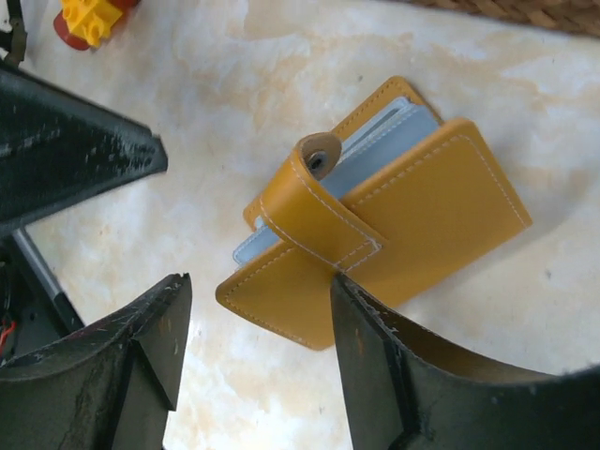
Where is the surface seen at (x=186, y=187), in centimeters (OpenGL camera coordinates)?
(-7.0, 2.3, -24.4)

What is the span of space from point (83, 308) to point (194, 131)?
0.518ft

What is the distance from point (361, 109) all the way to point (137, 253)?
0.558 ft

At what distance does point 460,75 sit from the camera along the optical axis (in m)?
0.18

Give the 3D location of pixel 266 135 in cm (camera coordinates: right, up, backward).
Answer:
(-1.9, 4.9, -22.0)

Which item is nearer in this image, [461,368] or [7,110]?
[461,368]

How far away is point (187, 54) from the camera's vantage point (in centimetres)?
24.5

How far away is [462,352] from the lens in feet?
0.27

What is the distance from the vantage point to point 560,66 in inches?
6.47

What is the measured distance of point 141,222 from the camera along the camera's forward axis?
26.1 centimetres

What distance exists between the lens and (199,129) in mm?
240

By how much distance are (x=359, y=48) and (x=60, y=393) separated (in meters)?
0.19

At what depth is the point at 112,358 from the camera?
0.07m

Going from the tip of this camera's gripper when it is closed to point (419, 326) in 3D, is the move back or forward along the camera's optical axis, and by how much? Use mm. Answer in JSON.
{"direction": "back", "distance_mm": 50}

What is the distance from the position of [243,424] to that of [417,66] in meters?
0.21

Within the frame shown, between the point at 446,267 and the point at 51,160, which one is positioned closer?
the point at 51,160

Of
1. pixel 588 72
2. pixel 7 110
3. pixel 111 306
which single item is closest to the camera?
pixel 7 110

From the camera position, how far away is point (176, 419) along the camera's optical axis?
0.807ft

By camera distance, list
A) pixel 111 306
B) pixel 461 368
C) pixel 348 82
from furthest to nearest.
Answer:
pixel 111 306
pixel 348 82
pixel 461 368

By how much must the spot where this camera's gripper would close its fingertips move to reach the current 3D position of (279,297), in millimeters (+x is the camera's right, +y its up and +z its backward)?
(8, -7, -9)

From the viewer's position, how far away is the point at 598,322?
0.16 metres

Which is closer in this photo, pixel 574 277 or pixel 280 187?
pixel 280 187

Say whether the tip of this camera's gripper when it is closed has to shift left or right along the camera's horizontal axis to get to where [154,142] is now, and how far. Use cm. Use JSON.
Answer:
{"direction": "left", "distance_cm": 3.6}

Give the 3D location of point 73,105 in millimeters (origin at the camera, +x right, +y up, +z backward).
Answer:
(-73, 39, -125)

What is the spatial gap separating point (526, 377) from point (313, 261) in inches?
3.47

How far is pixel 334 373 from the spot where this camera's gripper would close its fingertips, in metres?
0.08

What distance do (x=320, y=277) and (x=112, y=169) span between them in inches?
3.30
